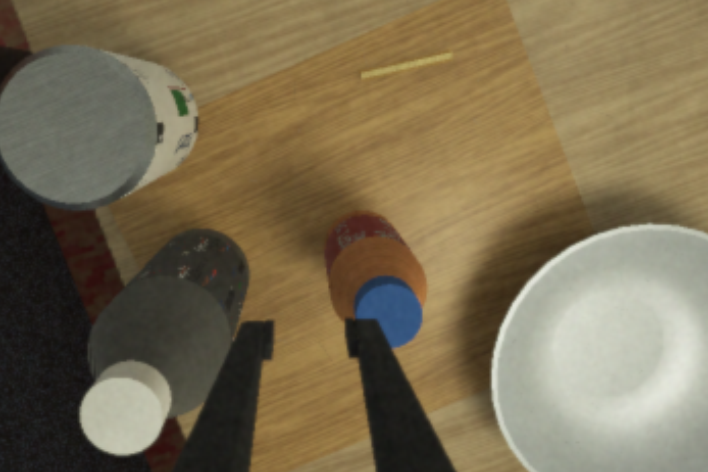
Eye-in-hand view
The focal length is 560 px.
Input: Tell me whether the bottle at pixel (x=164, y=340) is above or below the gripper axis in the wrist view, and how far. Give it in cm. Answer in JSON. Count up as positive.
Output: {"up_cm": -3.7}
Input: Tell me whether the driver bit is above or below the gripper axis in the wrist view, and how far. Give it in cm. Answer in JSON. Use signs: + is up.
Output: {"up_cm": 7.8}
Input: Tell me whether the bowl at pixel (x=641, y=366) is above or below the gripper axis in the wrist view, and how far. Give it in cm. Answer in JSON. Count up as positive.
Output: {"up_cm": -12.1}
Input: Tell me whether the can at pixel (x=90, y=125) is above or below the gripper axis in the wrist view, and how far. Give it in cm. Answer in JSON. Positive means up.
Output: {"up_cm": 4.9}
Input: Does the bottle at pixel (x=164, y=340) lie on the left-hand or right-hand side of the gripper? Answer in JSON.
Output: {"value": "left"}
